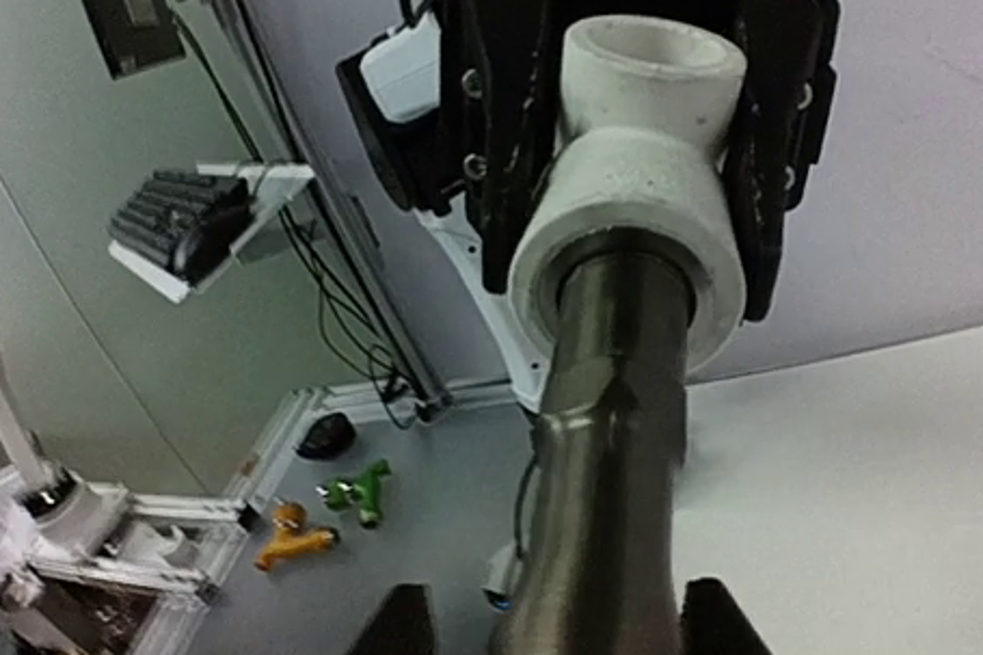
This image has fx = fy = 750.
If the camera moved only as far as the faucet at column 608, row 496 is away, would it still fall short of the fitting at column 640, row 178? yes
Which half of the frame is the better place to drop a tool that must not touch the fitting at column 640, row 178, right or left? left
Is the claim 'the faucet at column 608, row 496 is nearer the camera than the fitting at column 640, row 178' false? no
